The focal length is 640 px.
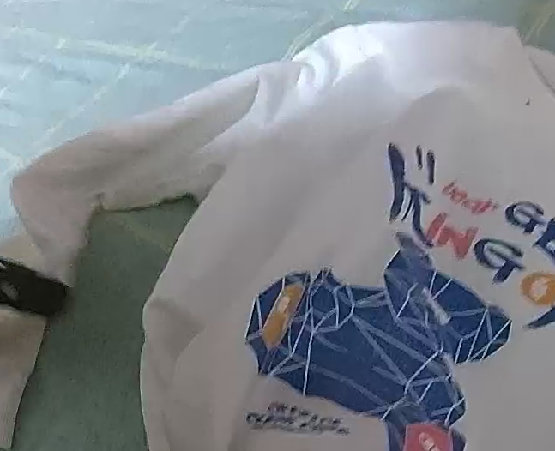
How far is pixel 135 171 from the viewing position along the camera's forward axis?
1.229 ft

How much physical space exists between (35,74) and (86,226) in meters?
0.289

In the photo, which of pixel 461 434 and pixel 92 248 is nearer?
pixel 461 434

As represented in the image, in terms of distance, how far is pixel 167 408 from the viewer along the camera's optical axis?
0.852 ft

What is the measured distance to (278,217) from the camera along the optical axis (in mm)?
316

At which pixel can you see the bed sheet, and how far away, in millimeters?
(66,47), 605 millimeters

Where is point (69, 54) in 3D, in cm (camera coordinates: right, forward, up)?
(-20.3, 58.8, 17.3)

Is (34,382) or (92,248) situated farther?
(92,248)

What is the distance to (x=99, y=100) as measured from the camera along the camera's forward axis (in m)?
0.491

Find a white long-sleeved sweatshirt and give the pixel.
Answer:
[452, 279]

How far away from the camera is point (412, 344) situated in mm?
244

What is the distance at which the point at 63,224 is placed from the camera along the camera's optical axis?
359mm

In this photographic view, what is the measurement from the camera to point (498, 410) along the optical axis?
0.218m

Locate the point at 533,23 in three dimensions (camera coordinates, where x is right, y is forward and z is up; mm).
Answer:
(165, 390, 142)

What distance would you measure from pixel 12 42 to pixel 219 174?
470 millimetres

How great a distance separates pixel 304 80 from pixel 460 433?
0.835 ft

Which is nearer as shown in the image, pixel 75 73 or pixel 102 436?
pixel 102 436

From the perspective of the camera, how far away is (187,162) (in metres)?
0.375

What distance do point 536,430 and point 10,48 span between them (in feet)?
2.228
